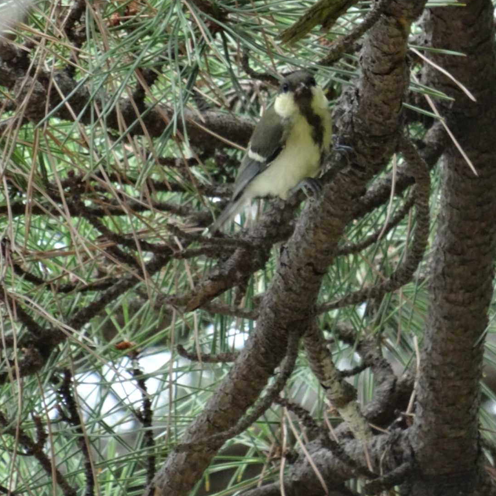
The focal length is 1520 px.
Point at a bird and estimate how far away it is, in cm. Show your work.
Pixel: (283, 144)
Edges: (211, 234), (318, 86)
Size in the image = √((318 − 211)² + (234 − 86)²) = 183 px
Real size ≈ 13.0 cm
Depth = focal length × real size ÷ size in the image = 1520 × 13.0 ÷ 183 = 108.0 cm
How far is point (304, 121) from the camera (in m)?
1.097
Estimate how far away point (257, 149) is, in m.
1.043
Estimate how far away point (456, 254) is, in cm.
94.7
